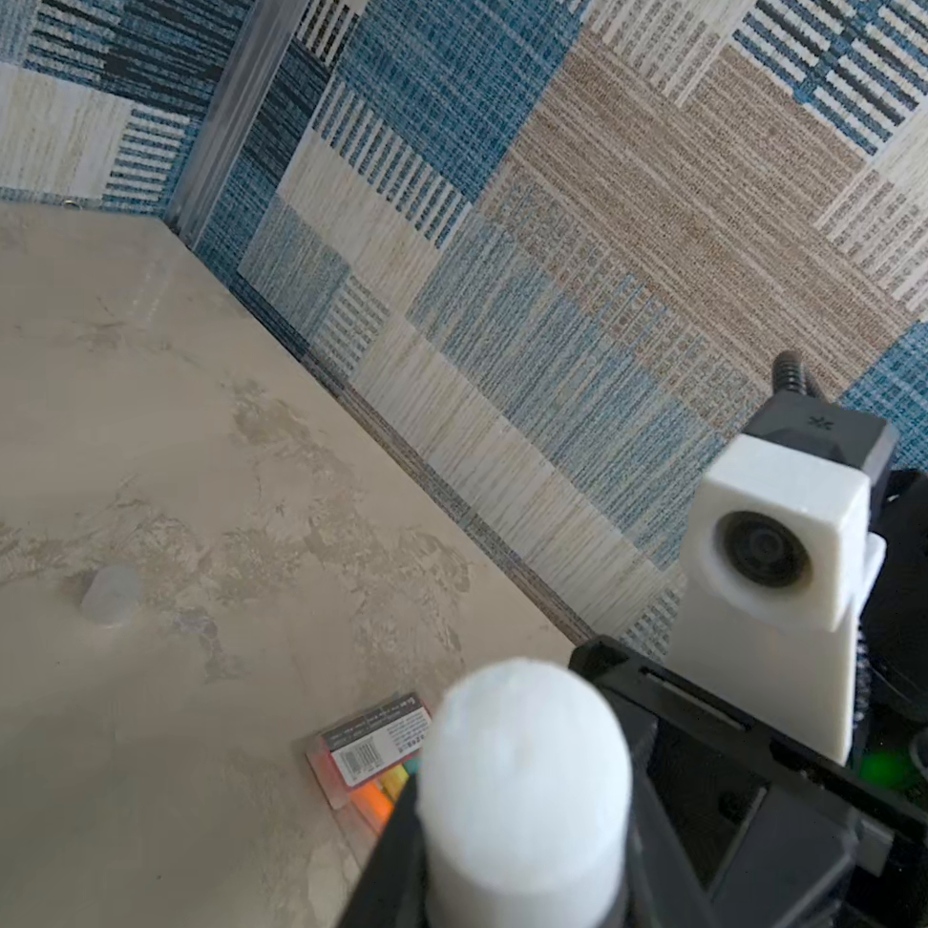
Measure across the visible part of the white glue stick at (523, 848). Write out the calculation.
Physical size: about 2.1 cm
Opposite edges: (427, 848), (623, 848)
Size in pixels = 623 - 427 = 196 px
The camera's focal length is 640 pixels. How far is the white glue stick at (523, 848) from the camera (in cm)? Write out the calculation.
Distance = focal length * physical size / size in pixels = 640 * 2.1 / 196 = 6.9 cm
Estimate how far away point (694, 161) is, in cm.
59.9
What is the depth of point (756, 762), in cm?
15.7
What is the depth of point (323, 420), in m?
0.674
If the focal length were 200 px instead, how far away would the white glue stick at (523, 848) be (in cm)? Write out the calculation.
Distance = focal length * physical size / size in pixels = 200 * 2.1 / 196 = 2.1 cm
